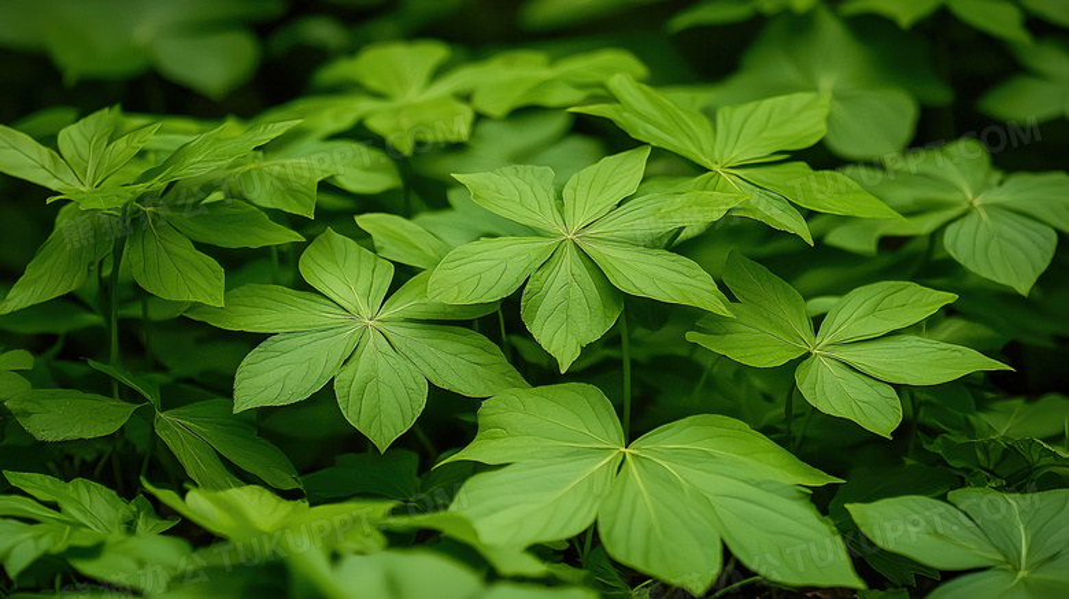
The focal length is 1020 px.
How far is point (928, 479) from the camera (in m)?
0.45
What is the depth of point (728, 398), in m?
0.48
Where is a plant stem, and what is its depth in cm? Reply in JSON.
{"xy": [115, 307], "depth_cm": 45.8}
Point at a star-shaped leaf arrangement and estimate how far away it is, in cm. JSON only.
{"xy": [647, 491], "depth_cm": 37.0}
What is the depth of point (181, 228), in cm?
44.8
